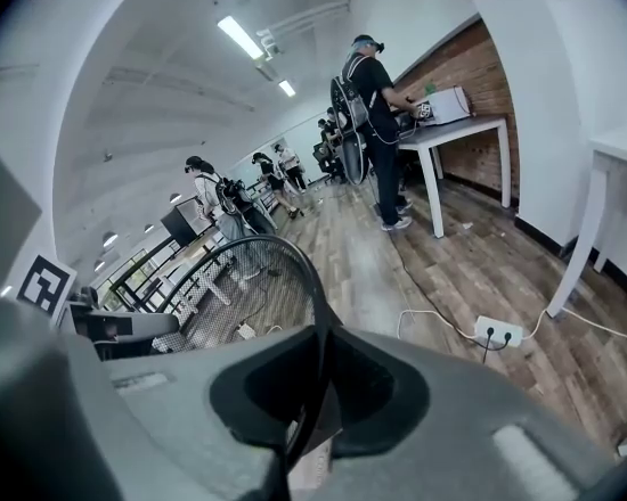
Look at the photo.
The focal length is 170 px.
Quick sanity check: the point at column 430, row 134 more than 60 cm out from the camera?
yes
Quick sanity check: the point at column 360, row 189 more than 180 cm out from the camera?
yes
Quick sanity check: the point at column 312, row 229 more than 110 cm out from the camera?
yes
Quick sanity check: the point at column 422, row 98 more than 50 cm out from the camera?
yes
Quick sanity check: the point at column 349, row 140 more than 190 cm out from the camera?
no
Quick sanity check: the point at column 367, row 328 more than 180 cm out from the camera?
no
